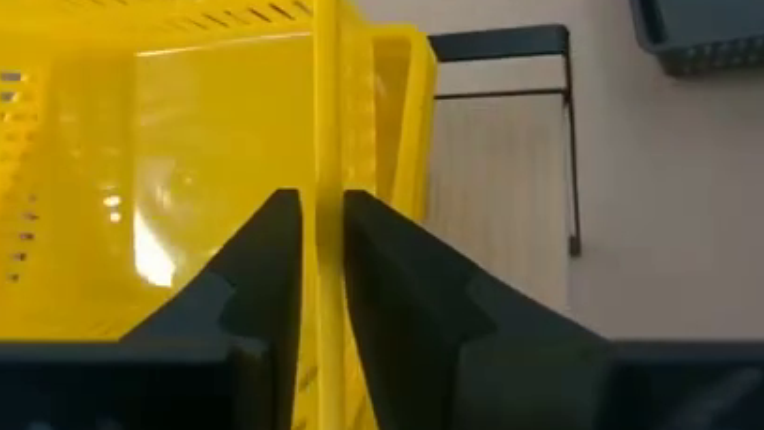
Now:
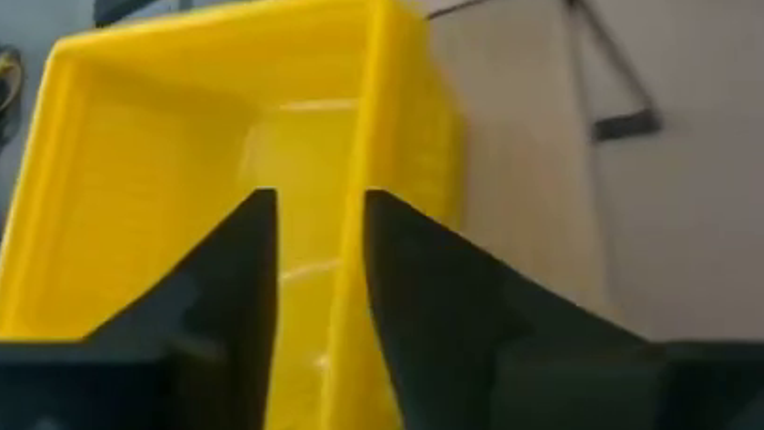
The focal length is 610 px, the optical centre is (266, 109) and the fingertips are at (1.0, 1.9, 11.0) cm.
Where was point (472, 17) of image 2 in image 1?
[475, 109]
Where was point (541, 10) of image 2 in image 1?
[541, 120]
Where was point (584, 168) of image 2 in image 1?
[561, 274]
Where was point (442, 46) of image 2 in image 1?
[441, 126]
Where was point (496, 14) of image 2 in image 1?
[498, 112]
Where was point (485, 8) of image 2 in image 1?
[488, 103]
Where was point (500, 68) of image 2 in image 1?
[493, 163]
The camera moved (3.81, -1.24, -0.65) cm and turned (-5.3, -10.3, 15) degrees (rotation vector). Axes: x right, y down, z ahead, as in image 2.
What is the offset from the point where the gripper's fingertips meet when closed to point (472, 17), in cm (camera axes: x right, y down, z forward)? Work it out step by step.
Same point in image 1: (475, 109)
Lens distortion: small
Without the rotation = (475, 109) rotated by (5.3, 10.3, -15) degrees = (593, -24)
Disparity in x = 593 - 472 = 121 px
Pixels from centre = 593 - 266 = 327 px
Depth = (focal length × move right - pixels from centre × move ahead) / disparity = (610 × 3.81 - 327 × (-0.65)) / 121 = (2324.1 - (-212.55)) / 121 = 2536.65 / 121 = 21.0 cm
Right of the camera = (x - centre x) × depth / focal length = (472 - 266) × 21.0 / 610 = 7.1 cm
Down from the camera = (y - centre y) × depth / focal length = (17 - 109) × 21.0 / 610 = -3.2 cm
Offset = (right, down, depth) - fingertips = (7.1, -3.2, 21.0) - (1.0, 1.9, 11.0) = (6.1, -5.1, 10.0) cm
Between the fingers? no
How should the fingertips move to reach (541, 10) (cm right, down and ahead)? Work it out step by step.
Same point in image 1: (541, 120)
Lens distortion: small
Without the rotation = (541, 120) rotated by (5.3, 10.3, -15) degrees = (673, -33)
Disparity in x = 673 - 541 = 132 px
Pixels from centre = 673 - 266 = 407 px
Depth = (focal length × move right - pixels from centre × move ahead) / disparity = (610 × 3.81 - 407 × (-0.65)) / 132 = (2324.1 - (-264.55)) / 132 = 2588.65 / 132 = 19.6 cm
Right of the camera = (x - centre x) × depth / focal length = (541 - 266) × 19.6 / 610 = 8.8 cm
Down from the camera = (y - centre y) × depth / focal length = (10 - 109) × 19.6 / 610 = -3.2 cm
Offset = (right, down, depth) - fingertips = (8.8, -3.2, 19.6) - (1.0, 1.9, 11.0) = (7.8, -5.1, 8.6) cm
Between the fingers? no
